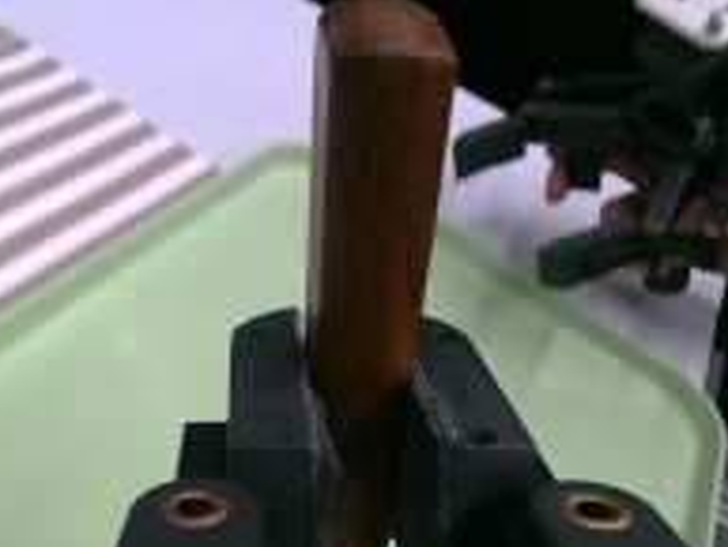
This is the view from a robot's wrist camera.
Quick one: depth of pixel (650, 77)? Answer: 16.0 inches.
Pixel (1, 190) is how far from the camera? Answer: 13.7 inches.
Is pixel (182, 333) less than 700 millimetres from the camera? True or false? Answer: True.
